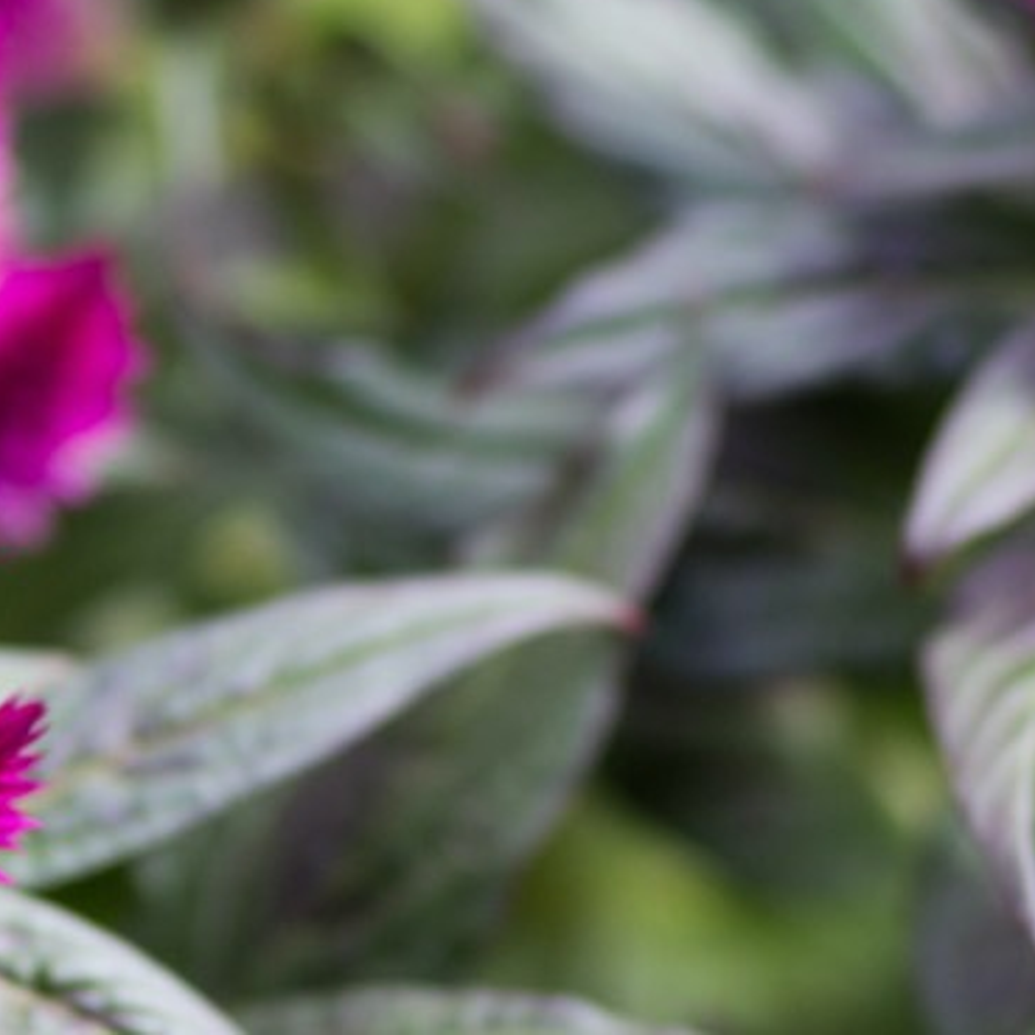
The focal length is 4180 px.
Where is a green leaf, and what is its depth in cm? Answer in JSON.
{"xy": [262, 699], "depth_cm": 55.6}
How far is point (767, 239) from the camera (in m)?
0.672
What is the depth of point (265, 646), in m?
0.562
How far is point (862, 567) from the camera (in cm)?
72.9
